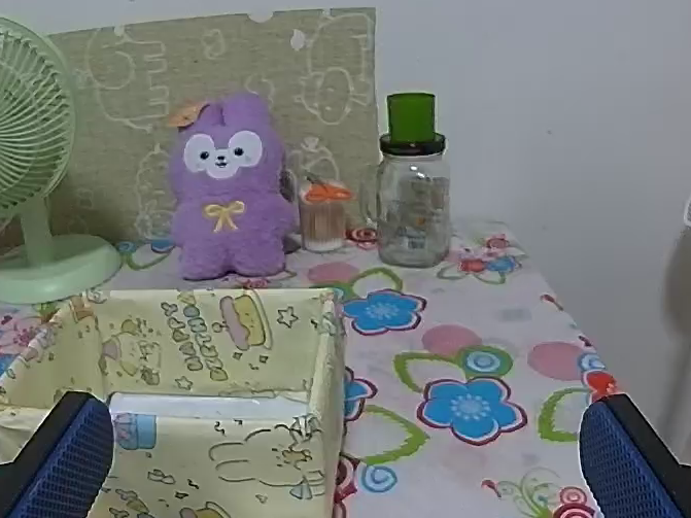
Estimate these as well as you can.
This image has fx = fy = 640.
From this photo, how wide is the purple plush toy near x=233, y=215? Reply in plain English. The purple plush toy near x=233, y=215 is roughly 12.3 centimetres across.
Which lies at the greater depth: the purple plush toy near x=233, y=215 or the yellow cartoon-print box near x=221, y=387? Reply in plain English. Given the purple plush toy near x=233, y=215 and the yellow cartoon-print box near x=221, y=387, the farther one from the lens is the purple plush toy.
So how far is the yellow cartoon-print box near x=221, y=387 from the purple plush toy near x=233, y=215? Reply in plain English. The yellow cartoon-print box near x=221, y=387 and the purple plush toy near x=233, y=215 are 26.5 centimetres apart.
